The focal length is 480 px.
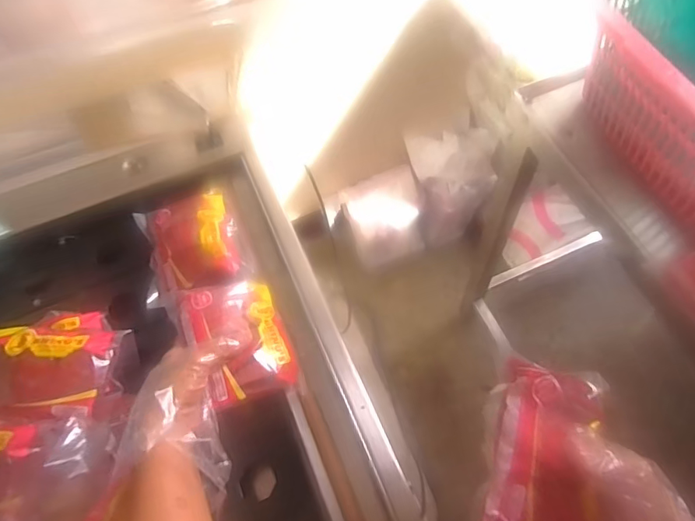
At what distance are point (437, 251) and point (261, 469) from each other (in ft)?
3.37

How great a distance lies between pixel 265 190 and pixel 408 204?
832mm

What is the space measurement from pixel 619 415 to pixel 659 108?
3.837ft

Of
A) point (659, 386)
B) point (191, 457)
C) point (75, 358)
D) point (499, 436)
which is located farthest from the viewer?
point (659, 386)

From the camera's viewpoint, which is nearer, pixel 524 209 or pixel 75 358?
pixel 75 358

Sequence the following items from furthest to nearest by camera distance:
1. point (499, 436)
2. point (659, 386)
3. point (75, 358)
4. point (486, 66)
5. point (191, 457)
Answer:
point (659, 386) → point (486, 66) → point (75, 358) → point (191, 457) → point (499, 436)

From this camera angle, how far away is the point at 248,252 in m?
0.62

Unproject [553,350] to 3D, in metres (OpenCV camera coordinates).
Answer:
(0.629, 0.273, 1.435)

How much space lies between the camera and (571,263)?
1.36 meters

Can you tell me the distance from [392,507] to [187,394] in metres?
0.22

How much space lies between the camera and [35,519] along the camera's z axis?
0.46m

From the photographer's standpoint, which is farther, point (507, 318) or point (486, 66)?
point (507, 318)

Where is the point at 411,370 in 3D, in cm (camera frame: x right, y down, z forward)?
(19.5, 33.3, 145.2)

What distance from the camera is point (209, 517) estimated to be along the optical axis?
409 millimetres

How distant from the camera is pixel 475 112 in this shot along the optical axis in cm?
127.9

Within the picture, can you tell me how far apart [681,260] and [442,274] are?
3.054 ft

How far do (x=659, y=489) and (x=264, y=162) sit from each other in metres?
1.09

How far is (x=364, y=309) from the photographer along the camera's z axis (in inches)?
57.53

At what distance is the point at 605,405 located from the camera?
4.586ft

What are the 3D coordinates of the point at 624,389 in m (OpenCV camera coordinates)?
(0.810, 0.376, 1.364)

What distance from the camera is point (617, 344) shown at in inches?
53.13

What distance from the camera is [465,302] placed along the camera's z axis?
4.763ft

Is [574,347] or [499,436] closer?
[499,436]
